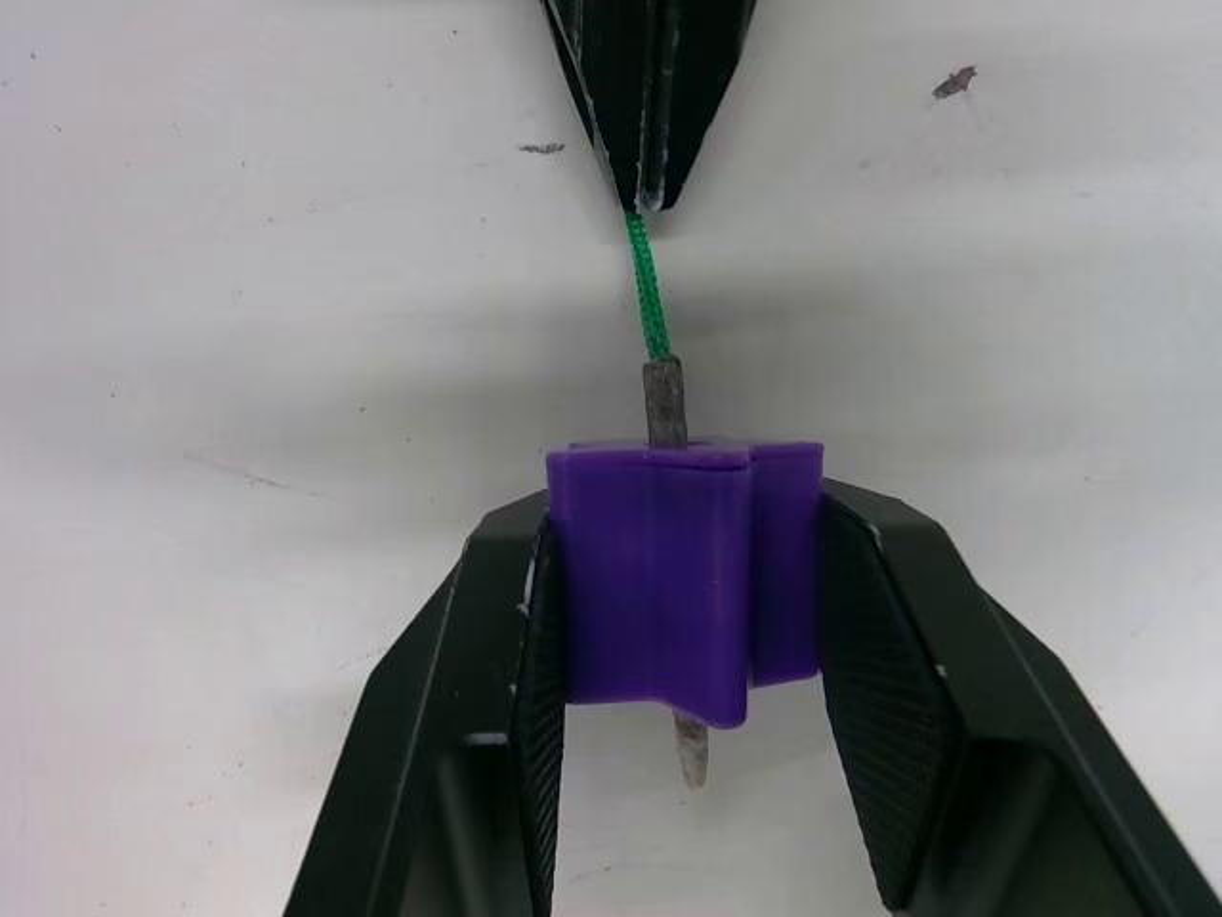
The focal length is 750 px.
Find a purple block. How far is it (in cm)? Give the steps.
Location: (690, 545)
Opposite edges: (685, 449), (685, 711)
Size in the image = 711 - 449 = 262 px
Real size: about 2.9 cm
Distance = focal length * real size / size in the image = 750 * 2.9 / 262 = 8.3 cm
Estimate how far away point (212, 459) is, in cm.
10.1
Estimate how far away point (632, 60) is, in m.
0.090
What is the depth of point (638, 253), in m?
0.103
